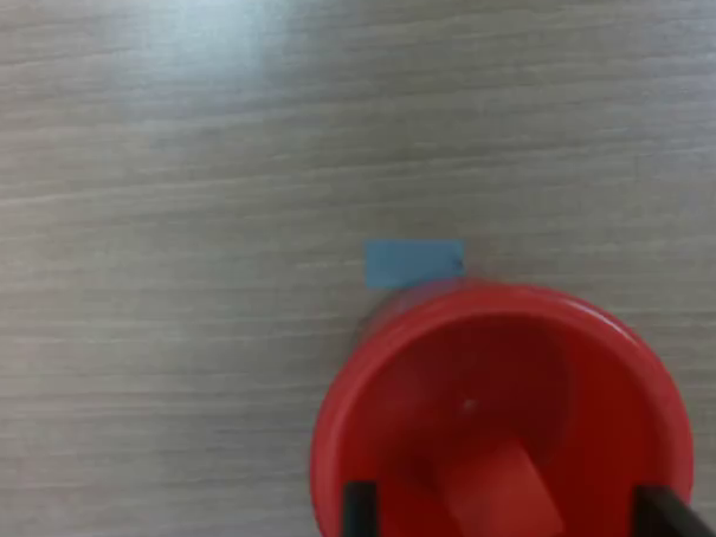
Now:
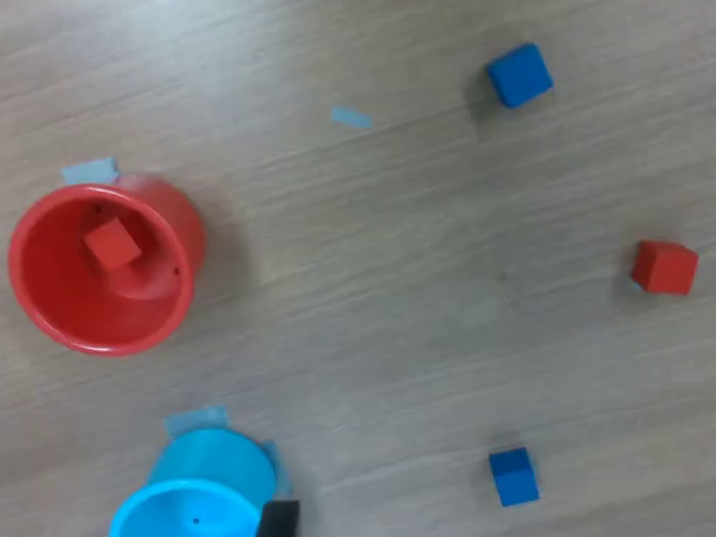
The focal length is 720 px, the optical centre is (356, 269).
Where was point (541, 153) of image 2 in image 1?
out of view
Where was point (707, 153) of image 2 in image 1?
out of view
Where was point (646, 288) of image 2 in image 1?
out of view
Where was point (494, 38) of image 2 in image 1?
out of view
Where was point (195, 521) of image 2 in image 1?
out of view
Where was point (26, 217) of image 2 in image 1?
[400, 321]
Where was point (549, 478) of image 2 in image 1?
out of view
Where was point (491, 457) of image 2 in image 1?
out of view
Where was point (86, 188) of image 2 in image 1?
[548, 294]
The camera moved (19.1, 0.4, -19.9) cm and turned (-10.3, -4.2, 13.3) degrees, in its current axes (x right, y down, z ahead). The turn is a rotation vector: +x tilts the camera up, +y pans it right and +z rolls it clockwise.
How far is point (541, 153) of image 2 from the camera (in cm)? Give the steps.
In image 1: out of view, so can't triangulate
Depth by eye ≈ 43.2 cm
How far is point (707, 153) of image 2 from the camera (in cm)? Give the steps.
In image 1: out of view, so can't triangulate
Depth by eye ≈ 43.1 cm
